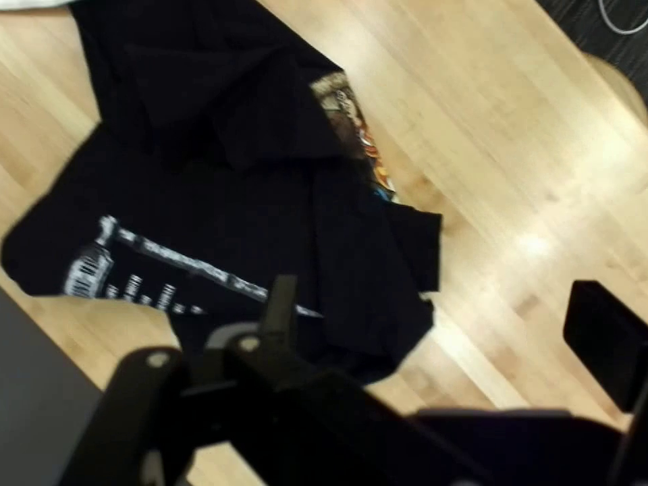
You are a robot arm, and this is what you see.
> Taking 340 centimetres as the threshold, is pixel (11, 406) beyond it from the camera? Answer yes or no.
no
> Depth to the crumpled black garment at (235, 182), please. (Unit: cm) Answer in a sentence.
In this image, the depth of the crumpled black garment at (235, 182) is roughly 45.8 centimetres.
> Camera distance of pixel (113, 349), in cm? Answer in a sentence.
From where the picture was taken, pixel (113, 349) is about 53.9 centimetres away.
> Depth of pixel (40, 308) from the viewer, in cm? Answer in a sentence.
Pixel (40, 308) is at a depth of 53.9 centimetres.
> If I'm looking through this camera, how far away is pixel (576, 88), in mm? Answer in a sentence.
Pixel (576, 88) sits 460 millimetres from the camera.
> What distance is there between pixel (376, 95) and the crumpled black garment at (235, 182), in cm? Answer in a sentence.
The distance from pixel (376, 95) to the crumpled black garment at (235, 182) is 16.1 centimetres.
